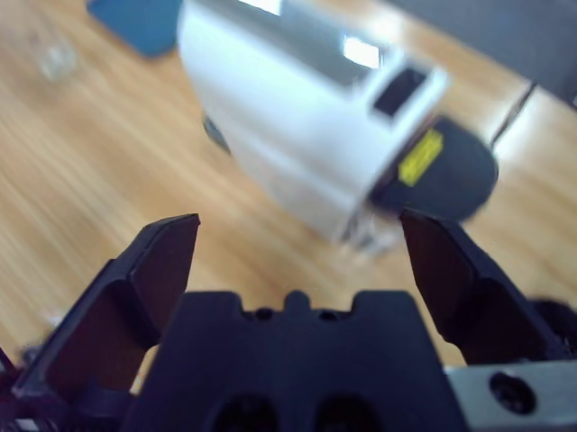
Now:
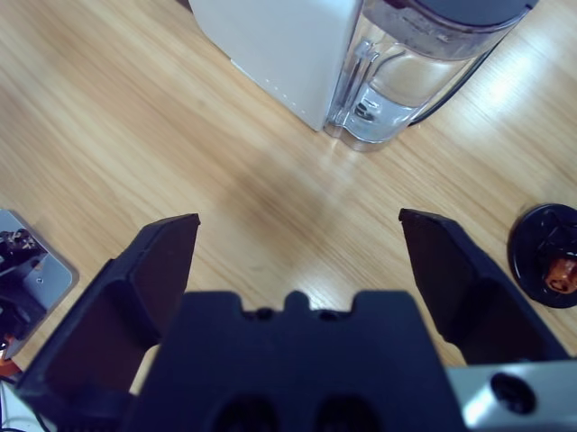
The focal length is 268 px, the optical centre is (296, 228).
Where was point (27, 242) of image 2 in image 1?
hidden
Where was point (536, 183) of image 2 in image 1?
[522, 279]
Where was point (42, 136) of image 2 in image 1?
[113, 252]
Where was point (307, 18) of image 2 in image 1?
[324, 198]
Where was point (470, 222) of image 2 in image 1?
hidden
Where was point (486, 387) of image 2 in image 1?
on the gripper
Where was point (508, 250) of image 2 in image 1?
hidden
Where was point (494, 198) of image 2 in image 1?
hidden
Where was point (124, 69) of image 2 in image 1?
[180, 198]
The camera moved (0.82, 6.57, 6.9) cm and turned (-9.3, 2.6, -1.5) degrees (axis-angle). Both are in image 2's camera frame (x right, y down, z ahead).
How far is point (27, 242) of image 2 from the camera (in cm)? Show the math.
Match in image 1: hidden, so can't triangulate
Depth ≈ 24.4 cm
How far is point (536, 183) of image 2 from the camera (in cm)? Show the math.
Match in image 1: (522, 279)
Lens distortion: small
Corrected for the turn = (522, 279) rotated by (9.3, -2.6, 1.5) degrees = (497, 239)
Disparity in y = 239 - 183 = 56 px
Pixels from centre = 239 - 228 = 11 px
Depth = (focal length × move down - pixels from centre × move ahead) / disparity = (268 × 6.57 - 11 × 6.9) / 56 = (1760.76 - 75.9) / 56 = 1684.86 / 56 = 30.1 cm
